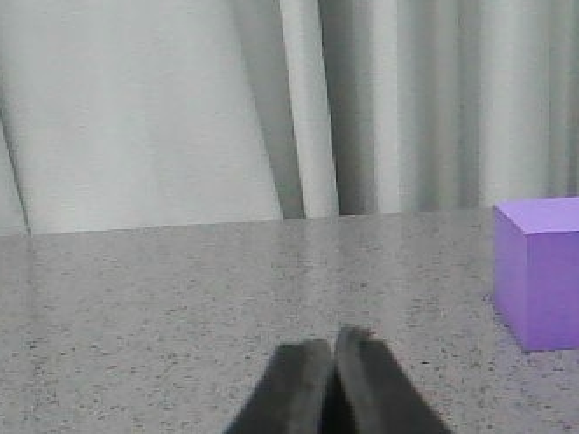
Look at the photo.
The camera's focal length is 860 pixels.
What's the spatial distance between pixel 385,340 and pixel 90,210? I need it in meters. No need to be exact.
0.33 meters
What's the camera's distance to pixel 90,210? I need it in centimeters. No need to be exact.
68 centimeters
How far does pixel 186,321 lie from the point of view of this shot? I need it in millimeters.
486 millimeters
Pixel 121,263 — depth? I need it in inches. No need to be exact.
24 inches
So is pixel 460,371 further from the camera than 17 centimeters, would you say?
yep
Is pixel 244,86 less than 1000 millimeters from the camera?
yep
